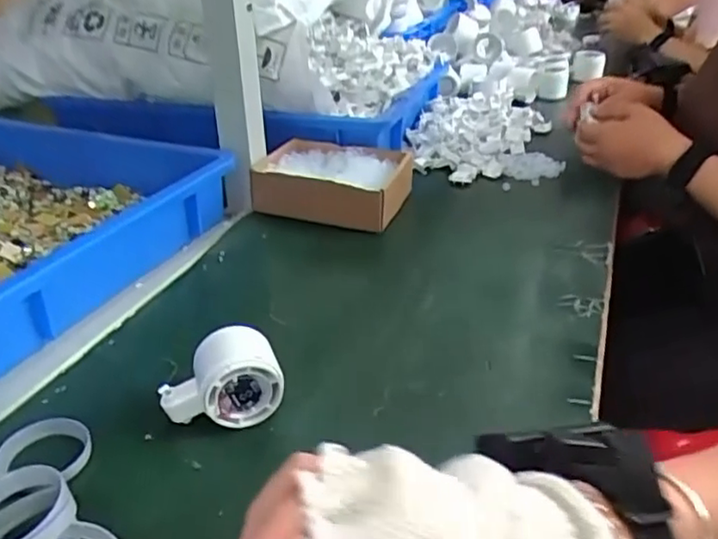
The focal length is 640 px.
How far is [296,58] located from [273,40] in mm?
38

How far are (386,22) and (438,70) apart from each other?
18.0 cm

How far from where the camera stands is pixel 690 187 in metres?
0.75

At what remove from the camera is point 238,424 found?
45.7cm

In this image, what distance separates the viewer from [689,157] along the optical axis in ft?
2.47

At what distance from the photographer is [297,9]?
2.725 feet

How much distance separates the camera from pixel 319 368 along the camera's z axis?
1.734 ft

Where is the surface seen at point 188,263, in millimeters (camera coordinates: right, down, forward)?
(-184, -6, 685)

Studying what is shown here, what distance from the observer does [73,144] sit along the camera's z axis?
2.863ft

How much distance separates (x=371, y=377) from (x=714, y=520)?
28.0cm

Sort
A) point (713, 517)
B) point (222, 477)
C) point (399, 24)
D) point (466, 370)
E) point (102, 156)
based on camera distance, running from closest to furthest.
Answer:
point (713, 517) → point (222, 477) → point (466, 370) → point (102, 156) → point (399, 24)

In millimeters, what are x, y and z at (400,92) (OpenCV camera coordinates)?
(61, -257, 924)

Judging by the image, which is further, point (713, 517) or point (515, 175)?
point (515, 175)

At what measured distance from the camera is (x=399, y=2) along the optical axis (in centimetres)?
125.2

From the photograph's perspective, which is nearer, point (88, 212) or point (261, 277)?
point (261, 277)

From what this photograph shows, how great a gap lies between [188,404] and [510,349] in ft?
0.88

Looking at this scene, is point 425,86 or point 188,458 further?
point 425,86

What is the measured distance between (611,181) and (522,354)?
0.39 metres

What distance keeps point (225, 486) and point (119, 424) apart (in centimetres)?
11.3

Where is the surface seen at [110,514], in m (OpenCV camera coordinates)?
(-0.158, 0.156, 0.406)

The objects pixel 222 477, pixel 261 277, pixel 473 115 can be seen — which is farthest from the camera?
pixel 473 115

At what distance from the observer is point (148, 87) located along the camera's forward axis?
3.072 feet

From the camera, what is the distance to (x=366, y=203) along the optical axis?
0.74 metres
